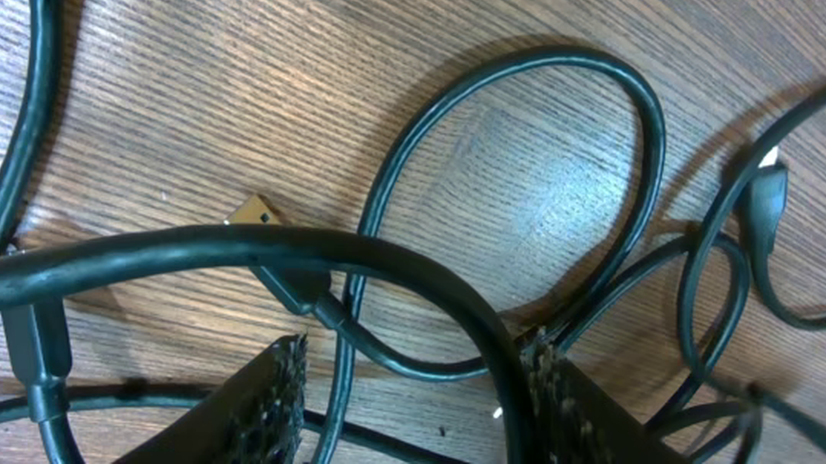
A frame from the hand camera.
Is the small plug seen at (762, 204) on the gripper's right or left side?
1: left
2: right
2
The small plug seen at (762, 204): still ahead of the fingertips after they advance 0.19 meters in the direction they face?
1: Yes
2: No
2
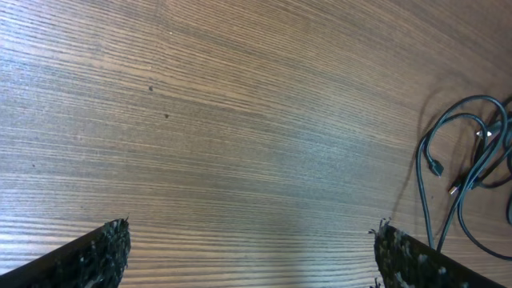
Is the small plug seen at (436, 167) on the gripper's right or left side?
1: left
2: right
2
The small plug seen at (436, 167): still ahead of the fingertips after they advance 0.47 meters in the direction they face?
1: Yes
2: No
2
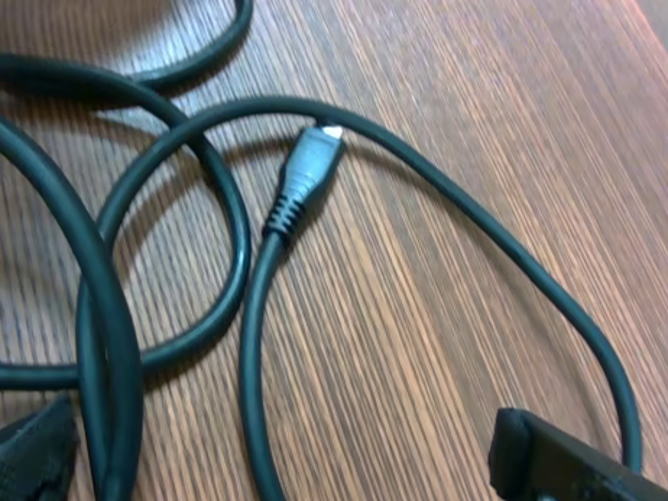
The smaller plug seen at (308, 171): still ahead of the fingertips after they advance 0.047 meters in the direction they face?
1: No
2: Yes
2
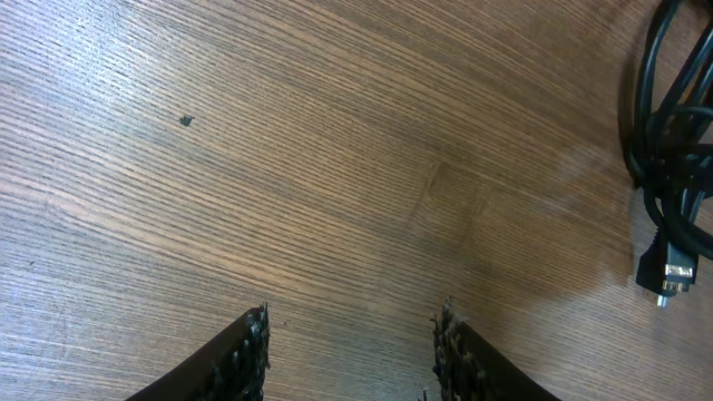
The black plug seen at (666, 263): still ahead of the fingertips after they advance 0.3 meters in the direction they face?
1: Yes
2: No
2
